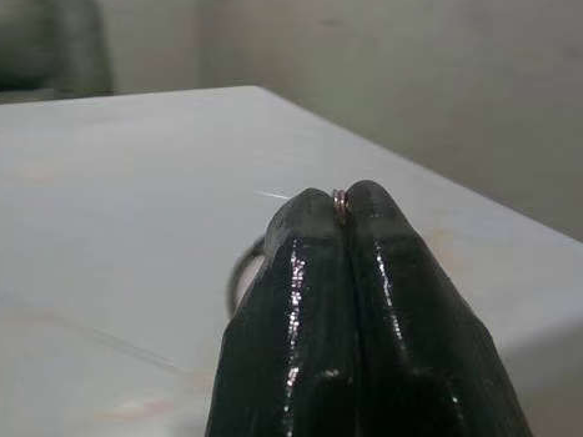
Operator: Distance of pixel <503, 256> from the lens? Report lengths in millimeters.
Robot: approximately 348 mm
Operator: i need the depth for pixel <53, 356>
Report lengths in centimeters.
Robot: approximately 25 cm
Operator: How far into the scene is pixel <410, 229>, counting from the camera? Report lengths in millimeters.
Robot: approximately 78 mm
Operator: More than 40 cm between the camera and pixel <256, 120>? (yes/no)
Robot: yes
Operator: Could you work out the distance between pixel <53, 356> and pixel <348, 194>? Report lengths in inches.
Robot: approximately 8 in
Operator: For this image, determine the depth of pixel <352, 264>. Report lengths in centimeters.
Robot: approximately 7 cm
